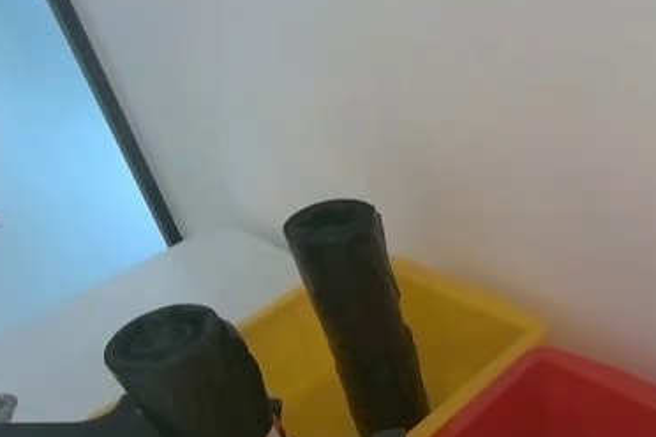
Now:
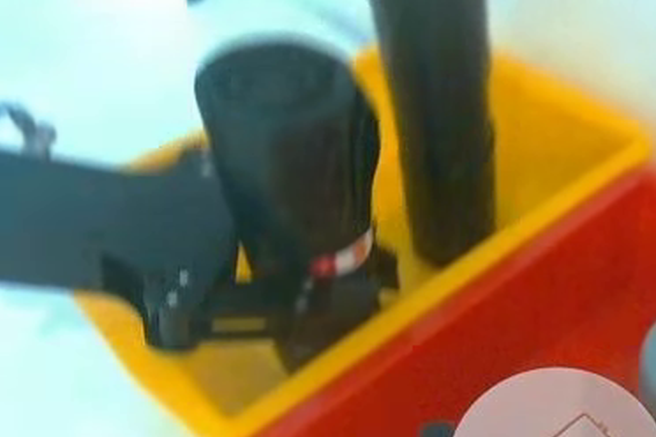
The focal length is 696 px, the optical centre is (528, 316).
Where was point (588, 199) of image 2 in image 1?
[492, 384]
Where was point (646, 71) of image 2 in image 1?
[535, 269]
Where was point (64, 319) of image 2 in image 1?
out of view
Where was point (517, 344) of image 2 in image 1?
out of view
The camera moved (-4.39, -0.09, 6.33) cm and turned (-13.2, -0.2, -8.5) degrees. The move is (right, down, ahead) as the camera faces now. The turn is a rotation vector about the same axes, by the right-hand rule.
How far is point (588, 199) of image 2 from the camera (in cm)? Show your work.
Match in image 1: (492, 384)
Lens distortion: small
Corrected for the turn = (492, 384) rotated by (13.2, 0.2, 8.5) degrees = (497, 218)
Disparity in x = 497 - 588 = -91 px
Pixels from centre = 497 - 528 = -31 px
Depth = (focal length * move right - pixels from centre * move ahead) / disparity = (696 * (-4.39) - (-31) * 6.33) / (-91) = (-3055.44 - (-196.23)) / (-91) = -2859.21 / (-91) = 31.4 cm
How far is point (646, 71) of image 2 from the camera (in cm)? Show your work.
Match in image 1: (535, 269)
Lens distortion: small
Corrected for the turn = (535, 269) rotated by (13.2, 0.2, 8.5) degrees = (557, 105)
Disparity in x = 557 - 646 = -89 px
Pixels from centre = 557 - 528 = 29 px
Depth = (focal length * move right - pixels from centre * move ahead) / disparity = (696 * (-4.39) - 29 * 6.33) / (-89) = (-3055.44 - 183.57) / (-89) = -3239.01 / (-89) = 36.4 cm
